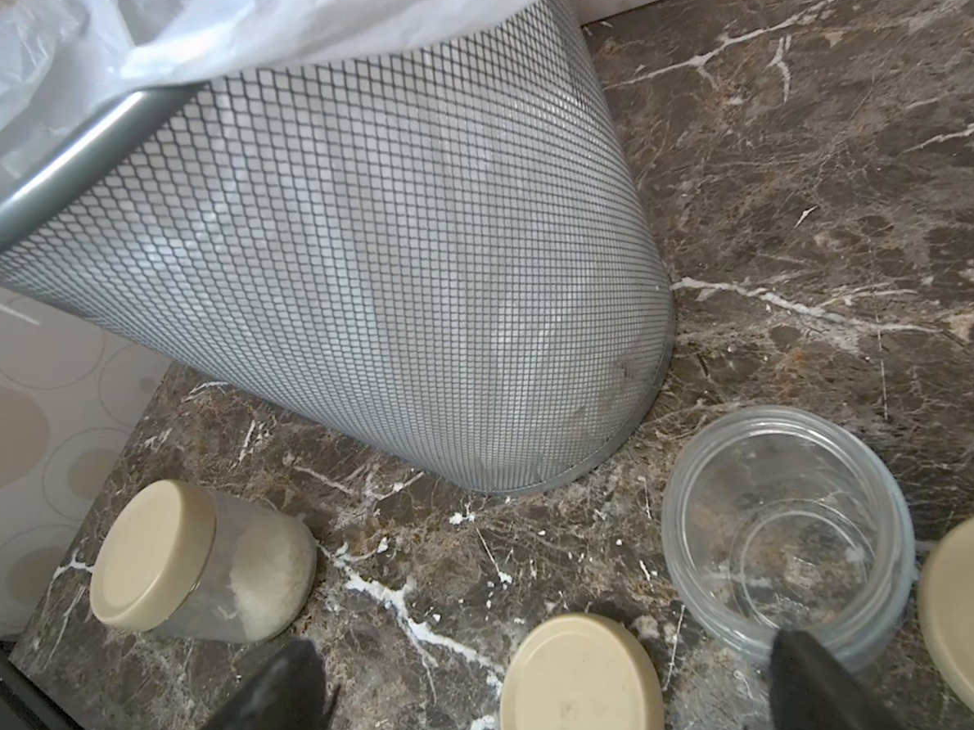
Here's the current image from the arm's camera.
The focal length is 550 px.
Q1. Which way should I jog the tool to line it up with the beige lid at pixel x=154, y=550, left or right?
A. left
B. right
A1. A

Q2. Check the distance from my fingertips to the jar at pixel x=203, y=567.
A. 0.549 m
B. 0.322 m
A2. B

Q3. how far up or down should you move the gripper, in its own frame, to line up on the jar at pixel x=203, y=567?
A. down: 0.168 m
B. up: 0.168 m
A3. A

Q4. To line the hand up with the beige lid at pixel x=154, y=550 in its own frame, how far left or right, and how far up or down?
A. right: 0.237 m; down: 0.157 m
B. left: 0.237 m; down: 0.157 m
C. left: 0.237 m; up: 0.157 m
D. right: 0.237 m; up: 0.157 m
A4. B

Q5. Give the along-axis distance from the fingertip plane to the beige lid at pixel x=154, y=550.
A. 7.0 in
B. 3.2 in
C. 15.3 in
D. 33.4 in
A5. A

